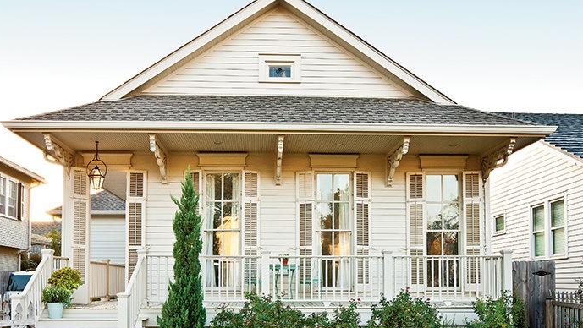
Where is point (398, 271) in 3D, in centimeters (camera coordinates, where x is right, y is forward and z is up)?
(196, 1375, -197)

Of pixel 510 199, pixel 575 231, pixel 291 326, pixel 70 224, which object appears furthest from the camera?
pixel 510 199

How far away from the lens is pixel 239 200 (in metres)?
13.8

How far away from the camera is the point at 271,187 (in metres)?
13.9

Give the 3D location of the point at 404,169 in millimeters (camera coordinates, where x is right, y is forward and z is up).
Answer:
(2094, 14012, -102)

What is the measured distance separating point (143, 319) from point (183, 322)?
1293 mm

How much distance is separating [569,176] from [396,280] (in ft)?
19.5

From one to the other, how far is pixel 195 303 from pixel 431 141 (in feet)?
16.3

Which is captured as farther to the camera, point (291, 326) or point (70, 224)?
point (70, 224)

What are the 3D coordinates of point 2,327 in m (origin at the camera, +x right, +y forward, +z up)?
(-4.42, 11.51, -2.50)

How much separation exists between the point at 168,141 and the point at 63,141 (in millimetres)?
1841

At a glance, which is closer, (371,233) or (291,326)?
(291,326)

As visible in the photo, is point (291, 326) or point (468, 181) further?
point (468, 181)

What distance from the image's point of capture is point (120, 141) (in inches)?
518

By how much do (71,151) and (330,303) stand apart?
17.9 feet

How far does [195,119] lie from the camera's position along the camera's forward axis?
488 inches

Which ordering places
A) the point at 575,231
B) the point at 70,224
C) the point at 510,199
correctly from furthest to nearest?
1. the point at 510,199
2. the point at 575,231
3. the point at 70,224

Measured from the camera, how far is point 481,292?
13.1m

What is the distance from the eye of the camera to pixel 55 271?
12737mm

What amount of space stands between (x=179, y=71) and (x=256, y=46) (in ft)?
5.11

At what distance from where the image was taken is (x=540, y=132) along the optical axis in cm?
1250

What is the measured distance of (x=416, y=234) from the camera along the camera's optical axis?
13.9 meters

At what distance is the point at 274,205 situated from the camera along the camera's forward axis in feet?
45.4
